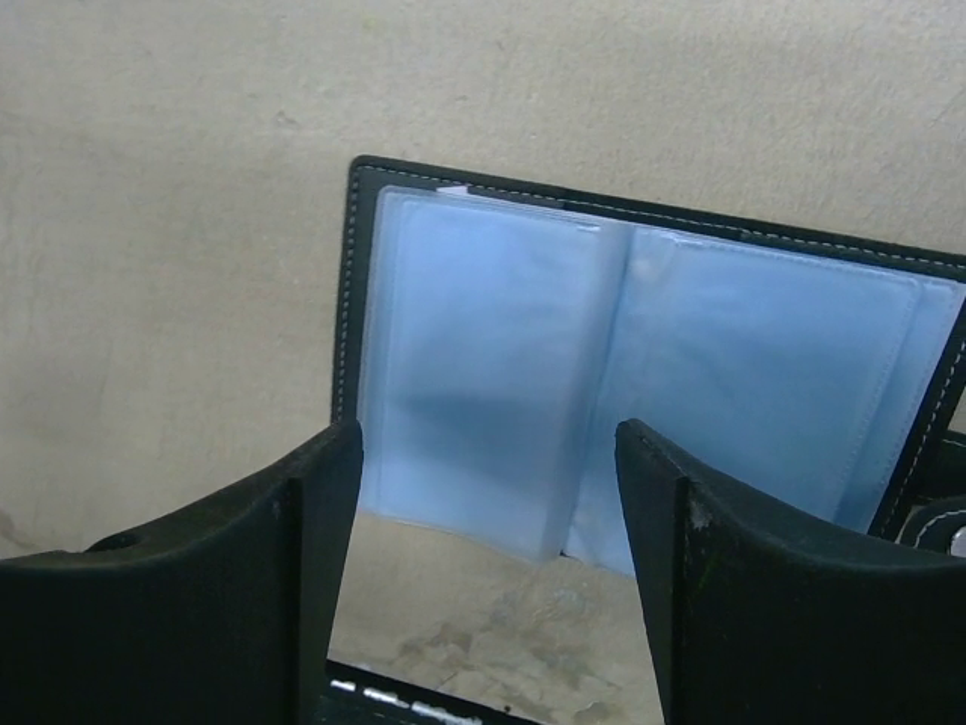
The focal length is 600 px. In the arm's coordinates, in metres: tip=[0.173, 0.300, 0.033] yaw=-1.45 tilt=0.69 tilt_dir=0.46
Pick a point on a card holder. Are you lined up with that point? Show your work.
Card holder: pixel (498, 363)
Spot straight below the gripper: (498, 421)
Gap right in the image ≈ 0.001 m
Gap up in the image ≈ 0.016 m
Image right, in the arm's axes = (cos(yaw), sin(yaw)) = (cos(-1.45), sin(-1.45)) = (0.121, -0.993)
Image up, in the arm's axes = (-sin(yaw), cos(yaw)) = (0.993, 0.121)
Move = gap right × image right + gap up × image up = 0.001 × (0.121, -0.993) + 0.016 × (0.993, 0.121) = (0.016, 0.001) m
New position = tip + move = (0.173, 0.300) + (0.016, 0.001) = (0.189, 0.301) m
Distance to move = √(0.016² + 0.001²) = 0.016 m
Lined up (within 0.02 m)? 0.016 < 0.02, so yes
